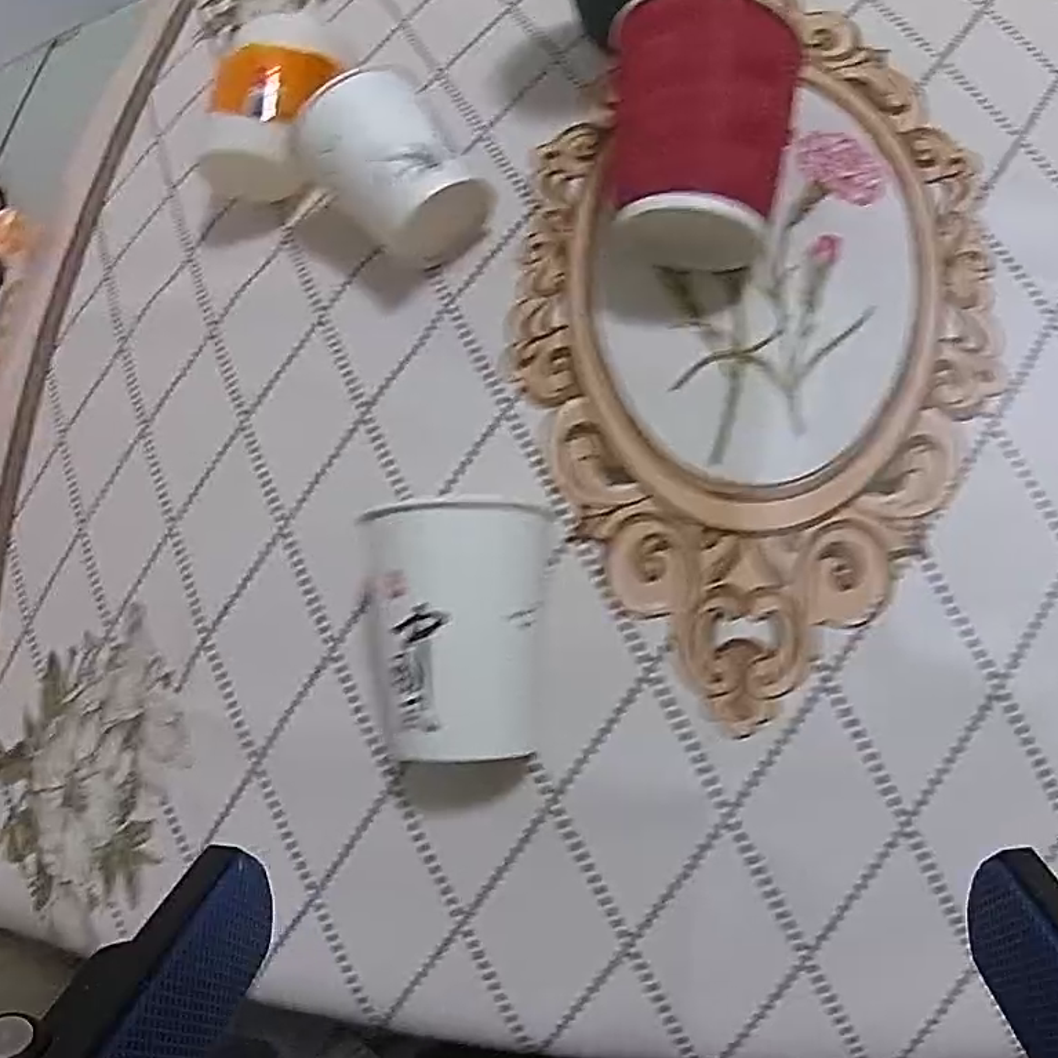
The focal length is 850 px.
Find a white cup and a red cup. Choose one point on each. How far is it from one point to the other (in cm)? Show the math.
White cup: at (458, 567), depth ≈ 28.7 cm
Red cup: at (704, 57), depth ≈ 29.6 cm
Offset across the image ≈ 23.2 cm
Depth offset = 29.6 - 28.7 = 0.9 cm
Straight-line distance = √(offset across the image² + depth offset²) = √(23.2² + 0.9²) = 23.2 cm
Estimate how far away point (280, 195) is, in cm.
39.9
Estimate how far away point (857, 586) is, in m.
0.328
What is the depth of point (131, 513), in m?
0.395
